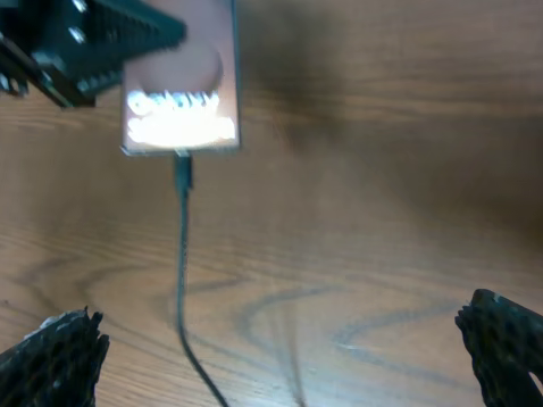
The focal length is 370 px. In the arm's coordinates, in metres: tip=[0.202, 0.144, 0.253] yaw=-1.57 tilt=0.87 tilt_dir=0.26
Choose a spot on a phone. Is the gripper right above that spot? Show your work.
Phone: pixel (180, 98)
Going straight down, the gripper lands at: (358, 351)
Error right in the image ≈ -0.083 m
Error up in the image ≈ 0.149 m
Image right, in the arm's axes = (cos(yaw), sin(yaw)) = (cos(-1.57), sin(-1.57)) = (0.001, -1.000)
Image up, in the arm's axes = (-sin(yaw), cos(yaw)) = (1.000, 0.001)
Move = error right × image right + error up × image up = -0.083 × (0.001, -1.000) + 0.149 × (1.000, 0.001) = (0.149, 0.083) m
Goal = tip + move = (0.202, 0.144) + (0.149, 0.083) = (0.351, 0.227) m
Distance to move = √(0.149² + 0.083²) = 0.171 m
Lined up (within 0.02 m)? 0.171 ≥ 0.02, so no
